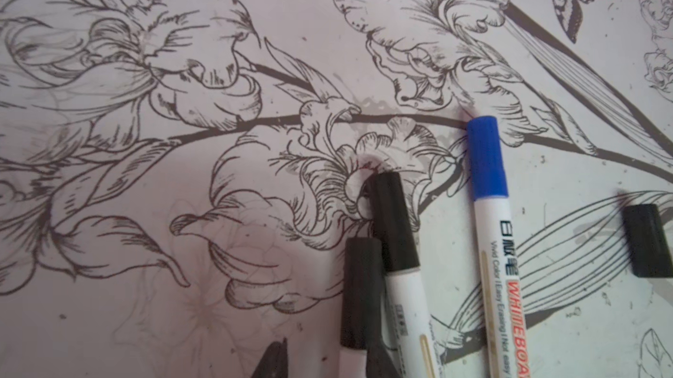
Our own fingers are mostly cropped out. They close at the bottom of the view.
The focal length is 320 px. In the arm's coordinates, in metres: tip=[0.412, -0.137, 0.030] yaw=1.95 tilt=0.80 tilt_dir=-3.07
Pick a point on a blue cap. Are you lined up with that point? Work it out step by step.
Blue cap: at (487, 158)
Going straight down, the gripper lands at: (307, 352)
Gap right in the image ~ 0.075 m
Gap up in the image ~ 0.068 m
Image right, in the arm's axes = (cos(yaw), sin(yaw)) = (cos(1.95), sin(1.95)) = (-0.370, 0.929)
Image up, in the arm's axes = (-sin(yaw), cos(yaw)) = (-0.929, -0.370)
Move = gap right * image right + gap up * image up = 0.075 * (-0.370, 0.929) + 0.068 * (-0.929, -0.370) = (-0.091, 0.045) m
New position = tip + move = (0.412, -0.137) + (-0.091, 0.045) = (0.321, -0.092) m
Distance to move = sqrt((-0.091)**2 + 0.045**2) = 0.102 m
Lined up (within 0.02 m)? 0.102 >= 0.02, so no
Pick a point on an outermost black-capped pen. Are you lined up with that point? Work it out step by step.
Outermost black-capped pen: at (354, 295)
Going straight down, the gripper lands at: (307, 352)
Gap right in the image ~ 0.013 m
Gap up in the image ~ 0.017 m
Image right, in the arm's axes = (cos(yaw), sin(yaw)) = (cos(1.95), sin(1.95)) = (-0.370, 0.929)
Image up, in the arm's axes = (-sin(yaw), cos(yaw)) = (-0.929, -0.370)
Move = gap right * image right + gap up * image up = 0.013 * (-0.370, 0.929) + 0.017 * (-0.929, -0.370) = (-0.021, 0.006) m
New position = tip + move = (0.412, -0.137) + (-0.021, 0.006) = (0.391, -0.131) m
Distance to move = sqrt((-0.021)**2 + 0.006**2) = 0.022 m
Lined up (within 0.02 m)? 0.022 >= 0.02, so no
